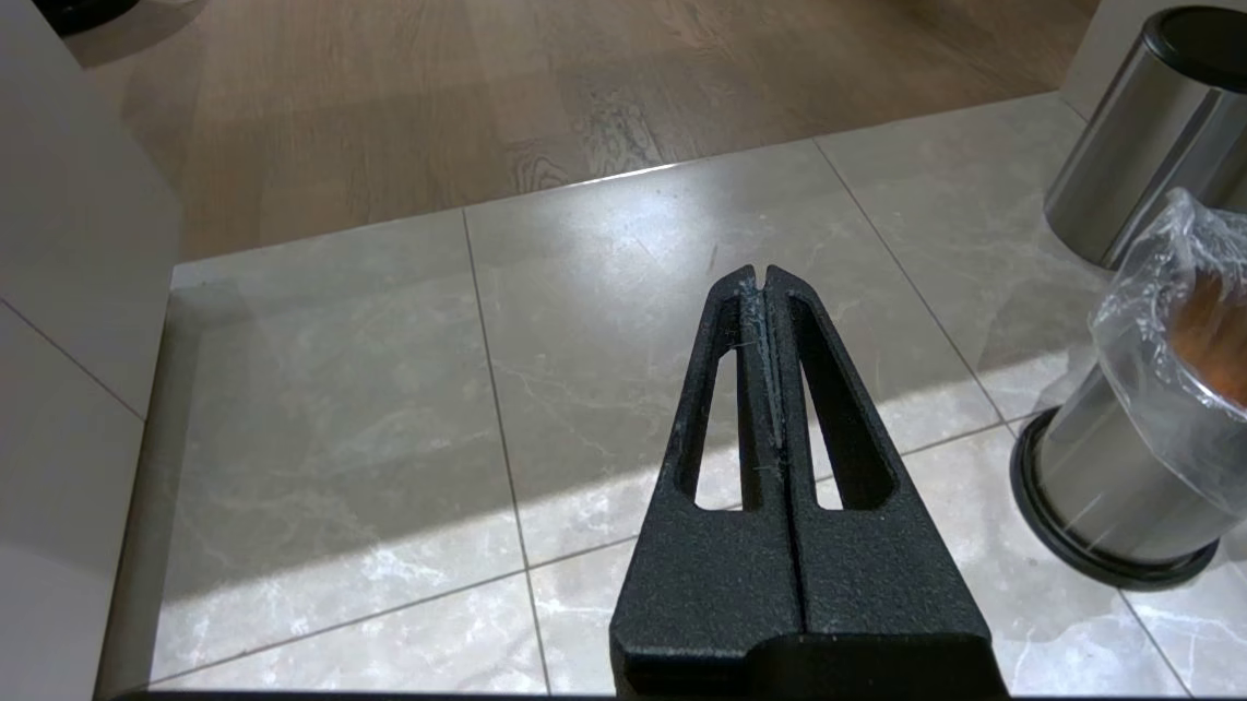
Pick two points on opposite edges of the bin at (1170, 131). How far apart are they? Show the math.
Actual span ≈ 20.6 cm
Edges: (1111, 86), (1235, 182)
Span in the image = √((1235 − 1111)² + (182 − 86)²) = 157 px
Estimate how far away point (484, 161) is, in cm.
122.2
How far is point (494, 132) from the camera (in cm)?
127.7
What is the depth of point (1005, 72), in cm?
142.2
